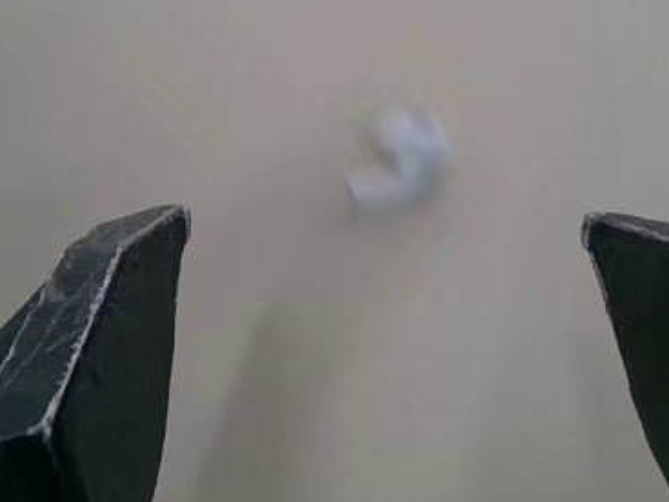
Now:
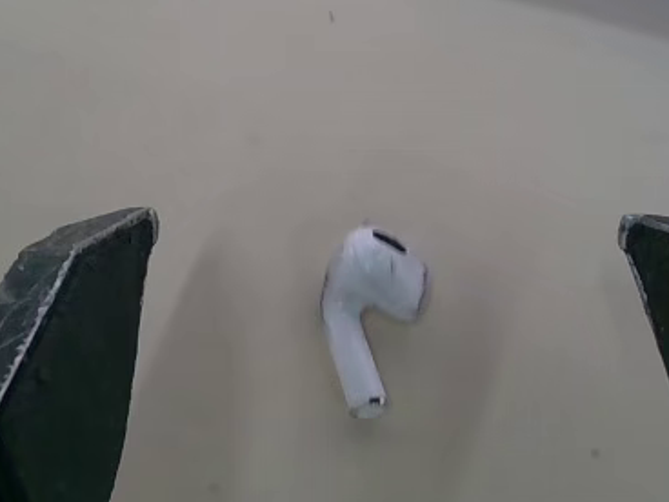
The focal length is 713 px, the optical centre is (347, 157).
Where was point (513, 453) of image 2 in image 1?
out of view
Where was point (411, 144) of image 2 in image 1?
out of view
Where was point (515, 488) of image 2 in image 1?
out of view
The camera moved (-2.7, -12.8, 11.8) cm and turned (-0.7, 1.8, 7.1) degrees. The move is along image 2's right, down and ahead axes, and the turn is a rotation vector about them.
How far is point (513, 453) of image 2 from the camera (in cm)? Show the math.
Same point in image 1: out of view, so can't triangulate
Depth ≈ 10.5 cm
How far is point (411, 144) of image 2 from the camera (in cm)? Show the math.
Same point in image 1: out of view, so can't triangulate
Depth ≈ 14.2 cm
